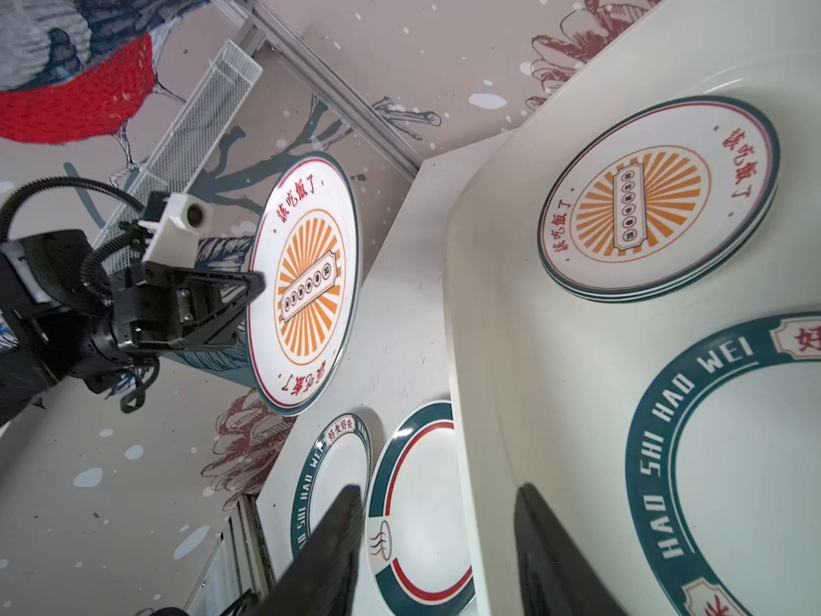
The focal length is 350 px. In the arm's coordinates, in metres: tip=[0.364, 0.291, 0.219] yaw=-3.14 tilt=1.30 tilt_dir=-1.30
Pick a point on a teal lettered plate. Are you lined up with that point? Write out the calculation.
Teal lettered plate: at (650, 453)
Going straight down, the gripper lands at: (653, 563)
Error right in the picture: about 0.018 m
Error up in the picture: about 0.053 m
Picture right, in the arm's axes = (cos(yaw), sin(yaw)) = (cos(-3.14), sin(-3.14)) = (-1.000, -0.002)
Picture up, in the arm's axes = (-sin(yaw), cos(yaw)) = (0.002, -1.000)
Move = error right * picture right + error up * picture up = 0.018 * (-1.000, -0.002) + 0.053 * (0.002, -1.000) = (-0.018, -0.053) m
Goal = tip + move = (0.364, 0.291) + (-0.018, -0.053) = (0.346, 0.238) m
Distance to move = sqrt((-0.018)^2 + (-0.053)^2) = 0.056 m
Lined up (within 0.02 m)? 0.056 >= 0.02, so no
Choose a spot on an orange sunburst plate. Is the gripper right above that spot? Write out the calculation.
Orange sunburst plate: at (304, 283)
Going straight down, the gripper lands at: (653, 563)
Error right in the picture: about -0.137 m
Error up in the picture: about 0.168 m
Picture right, in the arm's axes = (cos(yaw), sin(yaw)) = (cos(-3.14), sin(-3.14)) = (-1.000, -0.002)
Picture up, in the arm's axes = (-sin(yaw), cos(yaw)) = (0.002, -1.000)
Move = error right * picture right + error up * picture up = -0.137 * (-1.000, -0.002) + 0.168 * (0.002, -1.000) = (0.137, -0.168) m
Goal = tip + move = (0.364, 0.291) + (0.137, -0.168) = (0.501, 0.123) m
Distance to move = sqrt(0.137^2 + (-0.168)^2) = 0.217 m
Lined up (within 0.02 m)? 0.217 >= 0.02, so no
